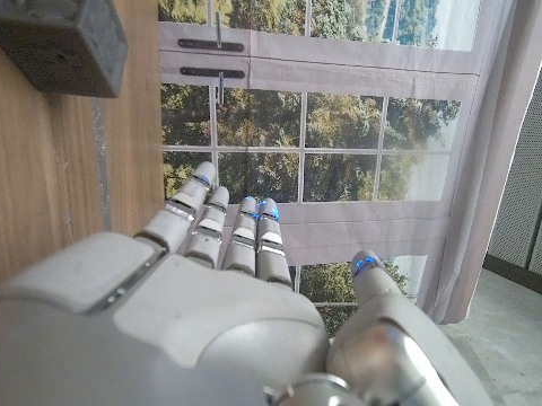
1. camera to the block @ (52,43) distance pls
The depth of the block @ (52,43) is 16.1 cm.
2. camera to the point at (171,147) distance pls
The depth of the point at (171,147) is 54.0 cm.
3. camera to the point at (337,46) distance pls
The depth of the point at (337,46) is 55.3 cm.
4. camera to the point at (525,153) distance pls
The depth of the point at (525,153) is 117.0 cm.
